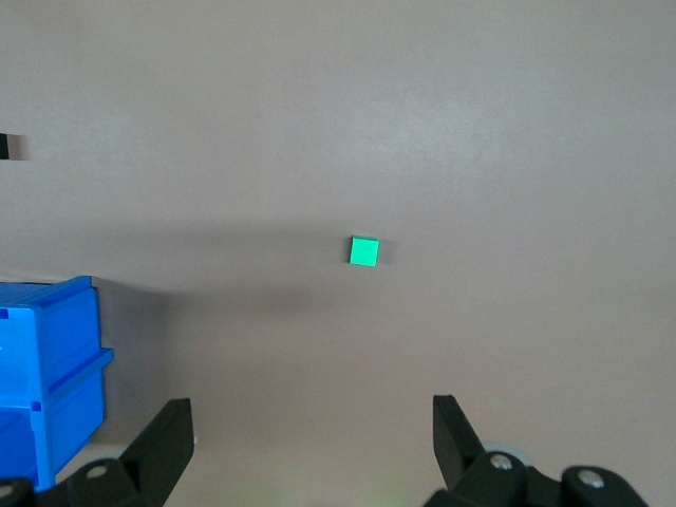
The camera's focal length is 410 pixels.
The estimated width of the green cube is 3.6 cm.
